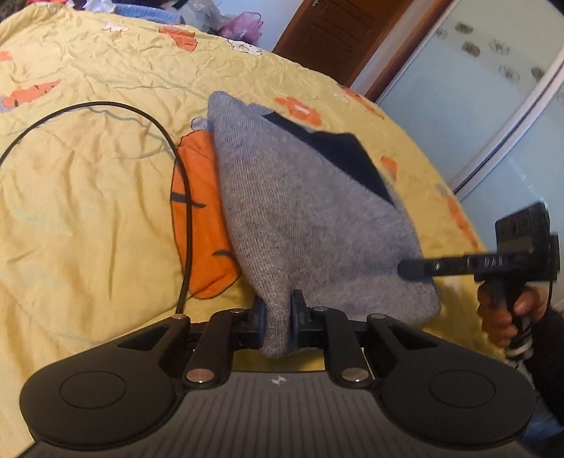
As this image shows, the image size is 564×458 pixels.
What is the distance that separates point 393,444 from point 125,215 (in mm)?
189

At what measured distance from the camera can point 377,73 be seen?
7.063 ft

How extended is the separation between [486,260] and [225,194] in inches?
8.26

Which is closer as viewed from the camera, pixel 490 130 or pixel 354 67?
pixel 490 130

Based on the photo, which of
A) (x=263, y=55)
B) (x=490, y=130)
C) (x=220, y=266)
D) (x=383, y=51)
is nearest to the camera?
(x=220, y=266)

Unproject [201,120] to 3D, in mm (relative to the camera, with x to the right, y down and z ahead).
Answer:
(-86, -129, 270)

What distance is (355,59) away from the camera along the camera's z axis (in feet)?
7.03

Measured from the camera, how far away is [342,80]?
234.3 centimetres

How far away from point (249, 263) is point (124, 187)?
0.12m

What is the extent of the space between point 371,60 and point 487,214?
86.53 inches

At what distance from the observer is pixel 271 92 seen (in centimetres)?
44.0

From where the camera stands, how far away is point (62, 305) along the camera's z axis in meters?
0.11

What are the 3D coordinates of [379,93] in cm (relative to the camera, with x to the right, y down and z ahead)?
(62.0, -86.3, 135.3)

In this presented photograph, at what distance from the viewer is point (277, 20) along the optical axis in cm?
175.7

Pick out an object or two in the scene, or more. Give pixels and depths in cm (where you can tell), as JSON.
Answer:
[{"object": "yellow quilt", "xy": [88, 176], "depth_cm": 16.1}, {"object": "grey knit garment", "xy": [300, 218]}, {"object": "wooden door", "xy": [335, 31], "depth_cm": 187.7}, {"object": "black cable", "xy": [189, 225]}, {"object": "dark navy panel", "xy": [338, 155]}, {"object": "sliding frosted door", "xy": [494, 106]}]

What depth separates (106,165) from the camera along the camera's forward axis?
0.18 m

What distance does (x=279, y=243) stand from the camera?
0.484 ft

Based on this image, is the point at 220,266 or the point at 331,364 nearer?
the point at 331,364
